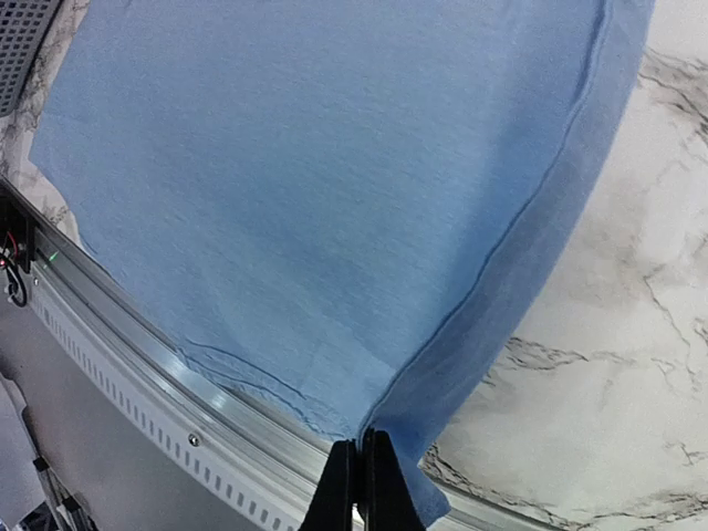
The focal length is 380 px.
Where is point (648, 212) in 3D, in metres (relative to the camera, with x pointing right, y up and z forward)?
(0.115, 0.019, 0.112)

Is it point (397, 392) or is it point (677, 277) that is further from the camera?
point (397, 392)

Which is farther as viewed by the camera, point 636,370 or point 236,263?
point 236,263

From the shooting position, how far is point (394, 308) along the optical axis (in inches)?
6.30

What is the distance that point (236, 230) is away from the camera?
7.47 inches

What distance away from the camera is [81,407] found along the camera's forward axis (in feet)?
1.078

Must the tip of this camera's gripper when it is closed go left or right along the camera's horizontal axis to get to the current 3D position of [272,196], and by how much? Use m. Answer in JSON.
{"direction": "left", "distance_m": 0.036}

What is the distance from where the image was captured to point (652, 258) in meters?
0.113

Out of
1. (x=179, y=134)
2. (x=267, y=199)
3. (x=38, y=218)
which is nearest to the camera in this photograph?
(x=267, y=199)

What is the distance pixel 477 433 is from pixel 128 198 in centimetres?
24.9

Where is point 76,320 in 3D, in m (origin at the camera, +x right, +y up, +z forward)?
(-0.252, -0.054, 0.294)

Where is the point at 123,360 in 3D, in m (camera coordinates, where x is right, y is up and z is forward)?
(-0.178, -0.078, 0.263)

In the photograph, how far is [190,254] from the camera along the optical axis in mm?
206

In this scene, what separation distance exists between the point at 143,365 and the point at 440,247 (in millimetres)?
232

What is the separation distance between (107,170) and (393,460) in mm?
267

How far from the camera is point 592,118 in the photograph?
116 millimetres

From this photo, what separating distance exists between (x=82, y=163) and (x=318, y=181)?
222mm

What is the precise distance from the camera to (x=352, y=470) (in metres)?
0.074

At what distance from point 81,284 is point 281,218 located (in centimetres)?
23.2

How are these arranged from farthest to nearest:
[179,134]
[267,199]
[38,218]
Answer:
[38,218] > [179,134] > [267,199]

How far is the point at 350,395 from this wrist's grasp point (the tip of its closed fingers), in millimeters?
82

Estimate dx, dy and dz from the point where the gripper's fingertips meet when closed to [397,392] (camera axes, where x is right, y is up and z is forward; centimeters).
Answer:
(2.2, -0.5, 6.5)

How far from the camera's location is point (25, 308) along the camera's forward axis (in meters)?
0.365

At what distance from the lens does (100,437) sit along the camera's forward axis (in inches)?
12.60

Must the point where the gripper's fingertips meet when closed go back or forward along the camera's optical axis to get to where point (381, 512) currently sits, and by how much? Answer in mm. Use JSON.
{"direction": "back", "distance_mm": 34}

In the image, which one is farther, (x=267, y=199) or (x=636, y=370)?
(x=267, y=199)

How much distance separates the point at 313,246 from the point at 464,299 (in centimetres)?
7.0
